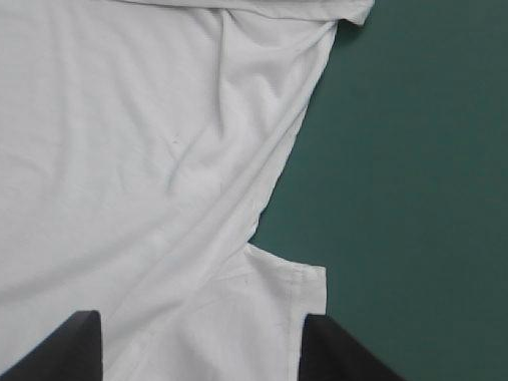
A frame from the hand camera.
**Project the fingertip-to-cloth seen at (77, 150) vector onto the approach axis: how long is it, in millimeters? Roughly is fine.**
293 mm

**The gripper must shift which way to line up with the cloth seen at (77, 150), left or right?**
Left

